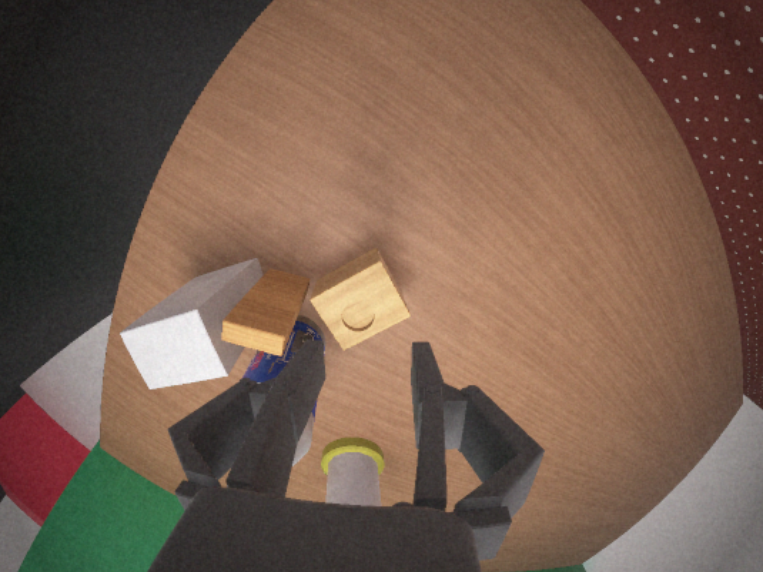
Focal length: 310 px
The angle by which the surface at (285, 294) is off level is 90 degrees.
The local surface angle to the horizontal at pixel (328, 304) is 0 degrees.
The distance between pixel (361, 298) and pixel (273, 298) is 8 cm.
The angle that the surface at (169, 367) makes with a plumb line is 90 degrees.
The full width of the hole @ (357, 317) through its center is 3 cm.
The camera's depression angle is 71 degrees.
